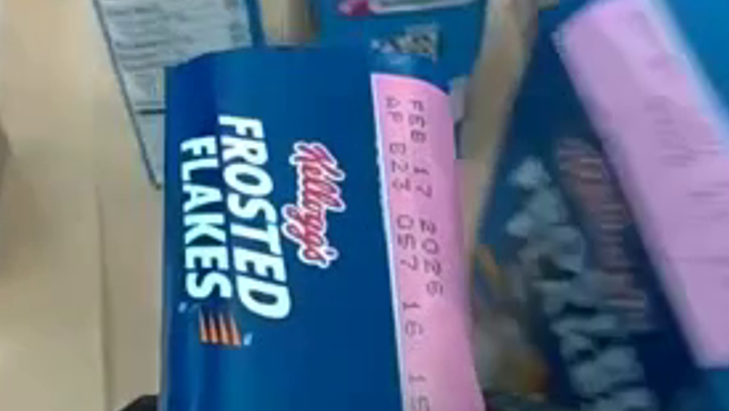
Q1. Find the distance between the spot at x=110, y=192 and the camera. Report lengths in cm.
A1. about 32.8 cm

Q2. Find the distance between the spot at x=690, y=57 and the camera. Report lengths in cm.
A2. about 11.9 cm

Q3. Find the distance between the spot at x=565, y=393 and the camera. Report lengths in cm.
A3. about 14.1 cm

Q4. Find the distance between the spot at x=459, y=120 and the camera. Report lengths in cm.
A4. about 26.8 cm

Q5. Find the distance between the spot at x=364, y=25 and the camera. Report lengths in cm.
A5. about 22.6 cm

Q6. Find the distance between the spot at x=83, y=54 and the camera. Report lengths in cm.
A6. about 37.7 cm

